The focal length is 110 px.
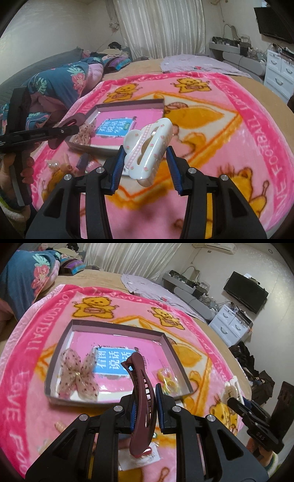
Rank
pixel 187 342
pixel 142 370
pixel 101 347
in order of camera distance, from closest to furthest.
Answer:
pixel 142 370 → pixel 101 347 → pixel 187 342

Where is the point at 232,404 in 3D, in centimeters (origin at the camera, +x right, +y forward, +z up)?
(14.3, 13.8, -7.4)

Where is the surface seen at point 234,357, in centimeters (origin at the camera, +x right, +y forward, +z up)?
(113.4, 112.8, 4.0)

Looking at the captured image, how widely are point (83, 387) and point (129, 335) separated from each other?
0.730 feet

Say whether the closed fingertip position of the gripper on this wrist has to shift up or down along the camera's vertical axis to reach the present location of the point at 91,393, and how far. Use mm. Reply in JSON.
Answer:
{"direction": "down", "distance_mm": 24}

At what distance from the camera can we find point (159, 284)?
250.6 cm

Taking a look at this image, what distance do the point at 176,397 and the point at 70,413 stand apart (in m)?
0.209

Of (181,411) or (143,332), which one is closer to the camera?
(181,411)

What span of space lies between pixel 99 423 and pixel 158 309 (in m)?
0.669

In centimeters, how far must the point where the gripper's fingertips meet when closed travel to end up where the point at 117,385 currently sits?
11.5

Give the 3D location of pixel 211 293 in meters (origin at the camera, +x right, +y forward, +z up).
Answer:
(1.312, 1.713, 1.344)

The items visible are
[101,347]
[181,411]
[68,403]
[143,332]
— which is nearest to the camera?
[181,411]

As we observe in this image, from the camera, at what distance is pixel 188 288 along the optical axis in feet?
6.217

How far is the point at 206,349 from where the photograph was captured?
53.1 cm

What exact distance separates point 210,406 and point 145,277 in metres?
2.900

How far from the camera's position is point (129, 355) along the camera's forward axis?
0.953ft

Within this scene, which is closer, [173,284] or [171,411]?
[171,411]

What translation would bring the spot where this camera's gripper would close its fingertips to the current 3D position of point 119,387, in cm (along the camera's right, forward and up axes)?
(-5.6, 9.3, -2.2)

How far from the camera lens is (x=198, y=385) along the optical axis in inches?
12.84

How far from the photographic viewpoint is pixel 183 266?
83.45 inches

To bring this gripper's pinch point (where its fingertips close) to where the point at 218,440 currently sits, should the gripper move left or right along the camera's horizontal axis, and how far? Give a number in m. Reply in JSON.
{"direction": "right", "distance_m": 0.042}

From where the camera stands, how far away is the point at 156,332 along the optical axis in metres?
0.371

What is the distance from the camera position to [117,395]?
0.211 metres

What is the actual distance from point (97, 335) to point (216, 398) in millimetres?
431

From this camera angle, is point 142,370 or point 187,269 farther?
point 187,269

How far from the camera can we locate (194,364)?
1.286ft

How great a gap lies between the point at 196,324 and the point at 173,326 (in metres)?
0.321
